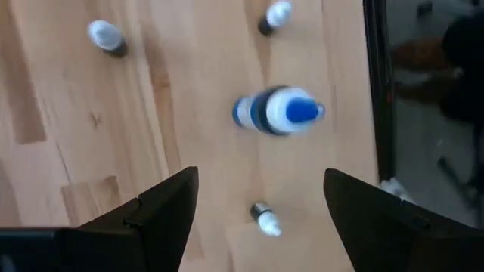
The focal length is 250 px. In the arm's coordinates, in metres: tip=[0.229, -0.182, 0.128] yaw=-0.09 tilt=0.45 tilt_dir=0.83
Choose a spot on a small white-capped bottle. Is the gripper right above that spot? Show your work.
Small white-capped bottle: at (276, 17)
Where the gripper would land: (218, 159)
Error right in the image ≈ 0.039 m
Error up in the image ≈ 0.116 m
Image right, in the arm's axes = (cos(yaw), sin(yaw)) = (cos(-0.09), sin(-0.09)) = (0.996, -0.090)
Image up, in the arm's axes = (-sin(yaw), cos(yaw)) = (0.090, 0.996)
Move = error right × image right + error up × image up = 0.039 × (0.996, -0.090) + 0.116 × (0.090, 0.996) = (0.049, 0.112) m
New position = tip + move = (0.229, -0.182) + (0.049, 0.112) = (0.278, -0.070) m
Distance to move = √(0.049² + 0.112²) = 0.122 m
Lined up (within 0.02 m)? 0.122 ≥ 0.02, so no
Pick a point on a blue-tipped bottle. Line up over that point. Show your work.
Blue-tipped bottle: at (280, 112)
Where the gripper would land: (218, 159)
Error right in the image ≈ 0.020 m
Error up in the image ≈ 0.035 m
Image right, in the arm's axes = (cos(yaw), sin(yaw)) = (cos(-0.09), sin(-0.09)) = (0.996, -0.090)
Image up, in the arm's axes = (-sin(yaw), cos(yaw)) = (0.090, 0.996)
Move = error right × image right + error up × image up = 0.020 × (0.996, -0.090) + 0.035 × (0.090, 0.996) = (0.023, 0.033) m
New position = tip + move = (0.229, -0.182) + (0.023, 0.033) = (0.252, -0.149) m
Distance to move = √(0.023² + 0.033²) = 0.040 m
Lined up before the move (within 0.02 m)? 0.040 ≥ 0.02, so no
